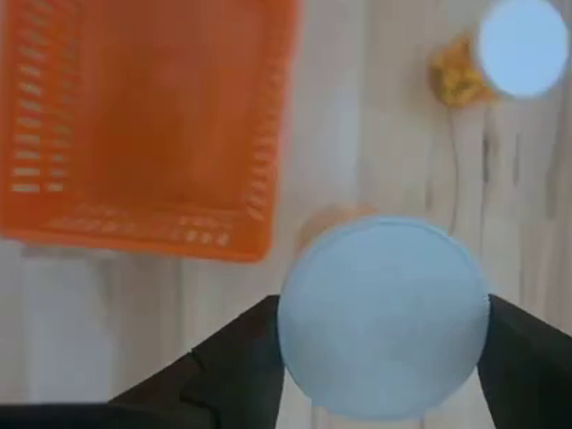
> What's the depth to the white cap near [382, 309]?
Somewhere near 9.3cm.
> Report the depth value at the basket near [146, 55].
It's roughly 23.4cm from the lens.
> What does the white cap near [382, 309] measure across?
About 4.3cm across.
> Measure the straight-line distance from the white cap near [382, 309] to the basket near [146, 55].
Around 20.7cm.
